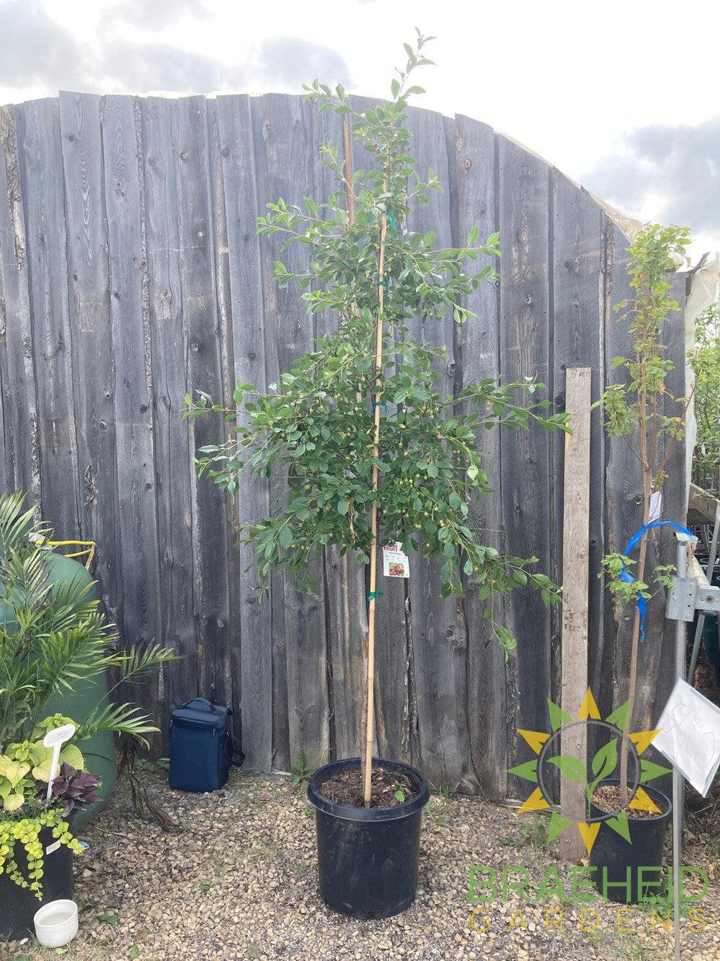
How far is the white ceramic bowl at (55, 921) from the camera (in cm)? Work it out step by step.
Edge pixels: (56, 900), (55, 948)
Real size ≈ 14.1 cm
Size in pixels = √((56 - 55)² + (948 - 900)²) = 48 px
Focal length ≈ 710 px
Distance = focal length · real size / size in pixels = 710 · 14.1 / 48 = 208.6 cm
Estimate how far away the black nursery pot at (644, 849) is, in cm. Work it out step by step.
Edge pixels: (642, 785), (627, 903)
Real size ≈ 37.7 cm
Size in pixels = √((642 - 627)² + (903 - 785)²) = 119 px
Distance = focal length · real size / size in pixels = 710 · 37.7 / 119 = 224.9 cm
